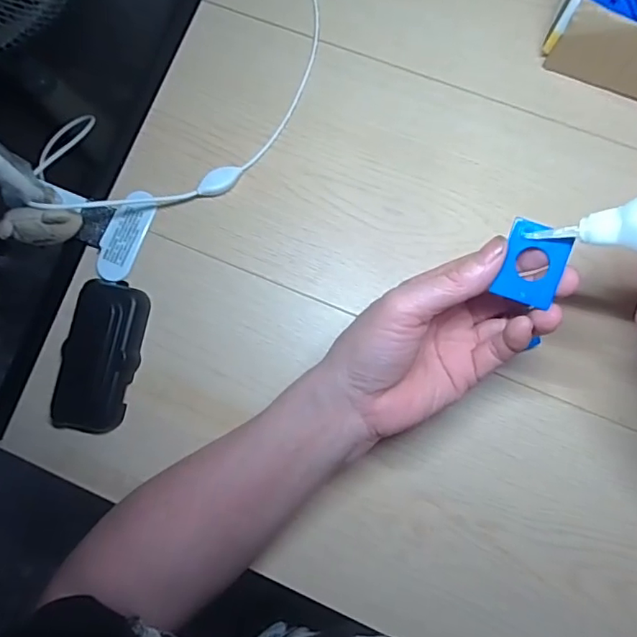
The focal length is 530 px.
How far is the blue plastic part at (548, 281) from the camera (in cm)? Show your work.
Opposite edges: (545, 225), (517, 303)
True size: about 4.3 cm
Size in pixels = sqrt((545 - 517)^2 + (303 - 225)^2) = 83 px
Depth = focal length * true size / size in pixels = 530 * 4.3 / 83 = 27.5 cm
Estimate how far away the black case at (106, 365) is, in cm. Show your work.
Opposite edges: (114, 282), (86, 433)
True size: about 11.4 cm
Size in pixels = sqrt((114 - 86)^2 + (433 - 282)^2) = 154 px
Depth = focal length * true size / size in pixels = 530 * 11.4 / 154 = 39.2 cm
